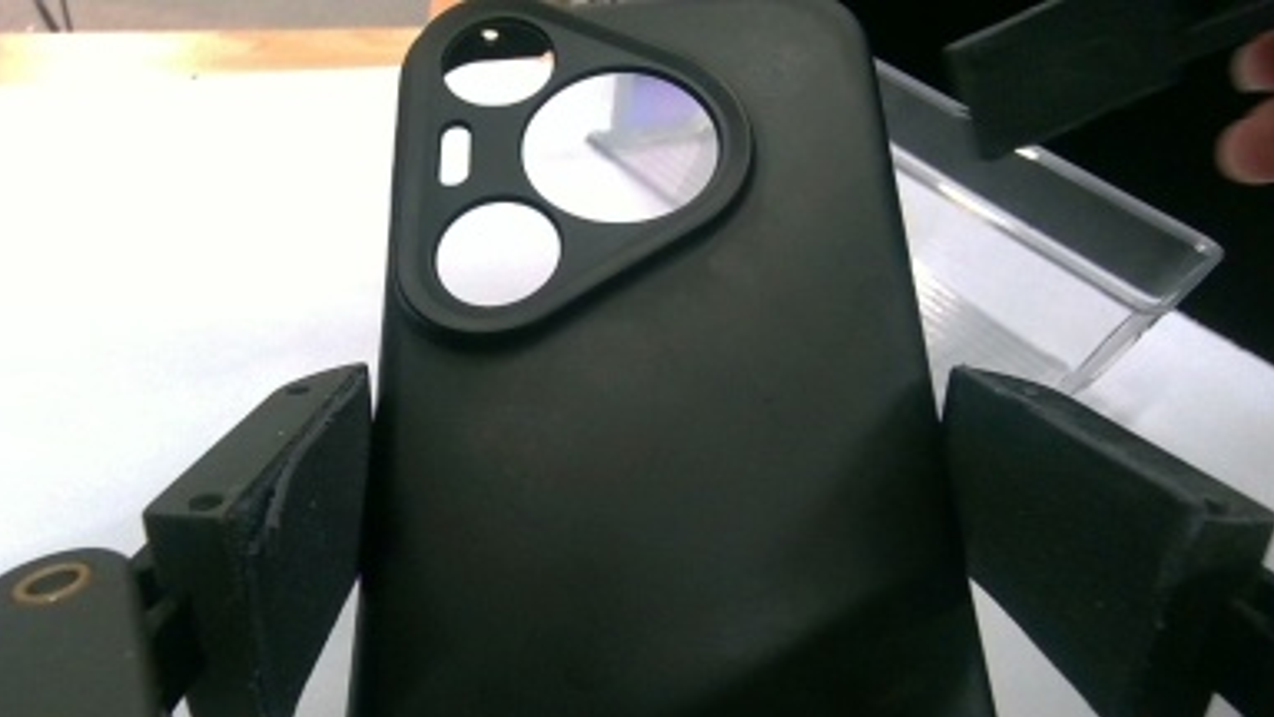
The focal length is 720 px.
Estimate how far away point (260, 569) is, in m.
0.062
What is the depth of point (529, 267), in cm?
28.3
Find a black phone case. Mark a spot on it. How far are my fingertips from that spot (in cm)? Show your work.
Where the fingertips would meet: at (645, 411), depth ≈ 11.2 cm
Black phone case: at (665, 622), depth ≈ 7.9 cm
Forward = object depth - fingertip depth = 7.9 - 11.2 = -3.3 cm
Right of the fingertips ≈ -0.1 cm
Down from the fingertips ≈ 2.3 cm
Straight-line distance = √(forward² + right² + down²) = √((-3.3)² + (-0.1)² + 2.3²) = 4.0 cm
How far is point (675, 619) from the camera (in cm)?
7.9
